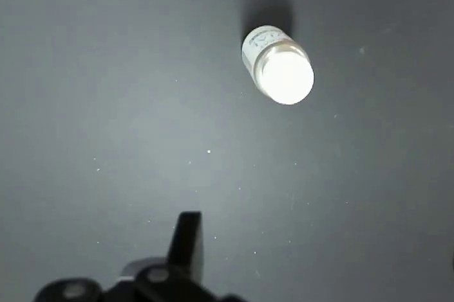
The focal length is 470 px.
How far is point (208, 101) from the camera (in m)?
0.492
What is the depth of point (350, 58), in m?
0.491
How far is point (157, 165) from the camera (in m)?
0.519
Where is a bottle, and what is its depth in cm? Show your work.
Position in the image: (274, 56)
Edge pixels: (257, 85), (298, 44)
Size in pixels = √((298 - 257)² + (85 - 44)²) = 58 px
Physical size ≈ 4.8 cm
Depth = focal length × physical size / size in pixels = 470 × 4.8 / 58 = 38.9 cm
